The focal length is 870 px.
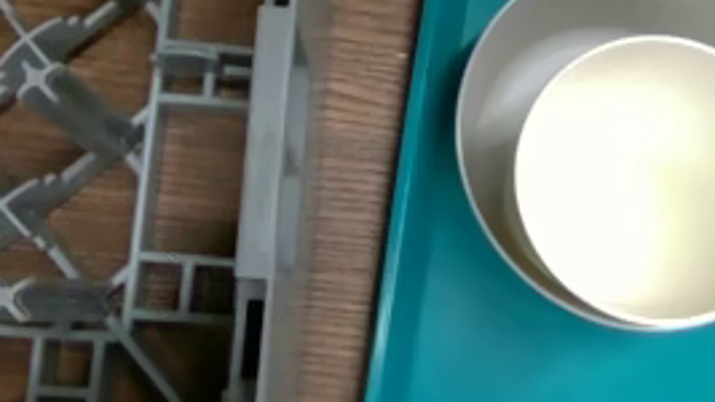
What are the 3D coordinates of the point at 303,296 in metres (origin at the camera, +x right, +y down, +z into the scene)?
(-0.017, 0.031, 0.295)

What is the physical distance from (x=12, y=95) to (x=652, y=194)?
0.215 metres

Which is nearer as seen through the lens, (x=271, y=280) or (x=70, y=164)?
(x=271, y=280)

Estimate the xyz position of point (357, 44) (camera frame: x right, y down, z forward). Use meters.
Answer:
(0.000, -0.057, 0.315)

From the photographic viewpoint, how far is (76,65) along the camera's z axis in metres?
0.308

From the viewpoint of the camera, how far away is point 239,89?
0.306 meters

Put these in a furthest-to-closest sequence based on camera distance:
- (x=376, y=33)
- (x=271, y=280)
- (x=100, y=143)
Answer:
1. (x=376, y=33)
2. (x=100, y=143)
3. (x=271, y=280)

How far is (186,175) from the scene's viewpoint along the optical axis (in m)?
0.304

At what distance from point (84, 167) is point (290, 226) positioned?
3.46 inches

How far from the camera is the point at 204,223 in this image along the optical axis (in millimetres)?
302

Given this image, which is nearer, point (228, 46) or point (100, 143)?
point (100, 143)

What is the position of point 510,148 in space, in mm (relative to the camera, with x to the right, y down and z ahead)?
(49, -17, 278)

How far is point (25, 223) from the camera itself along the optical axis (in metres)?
0.277

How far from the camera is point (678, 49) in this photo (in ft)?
0.729

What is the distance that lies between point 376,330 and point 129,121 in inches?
4.15

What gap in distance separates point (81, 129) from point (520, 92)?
0.139 metres

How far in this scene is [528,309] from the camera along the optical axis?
30.5 centimetres

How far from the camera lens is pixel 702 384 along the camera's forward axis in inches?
11.92

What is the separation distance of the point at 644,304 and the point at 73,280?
176 mm

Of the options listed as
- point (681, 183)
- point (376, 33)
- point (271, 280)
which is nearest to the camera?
point (271, 280)

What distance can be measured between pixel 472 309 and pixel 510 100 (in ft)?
0.242

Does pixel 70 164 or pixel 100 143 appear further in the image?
pixel 70 164

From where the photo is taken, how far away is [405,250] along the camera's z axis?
0.973 feet
